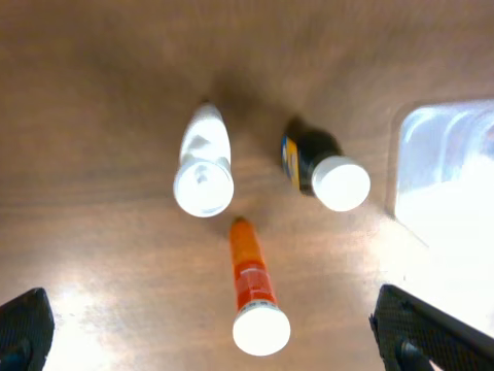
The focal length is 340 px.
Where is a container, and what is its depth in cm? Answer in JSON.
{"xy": [261, 325], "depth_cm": 19.8}
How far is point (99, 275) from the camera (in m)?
0.34
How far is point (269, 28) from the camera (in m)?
0.27
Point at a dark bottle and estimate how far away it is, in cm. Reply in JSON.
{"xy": [328, 176], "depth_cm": 19.5}
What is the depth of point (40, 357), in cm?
9.0
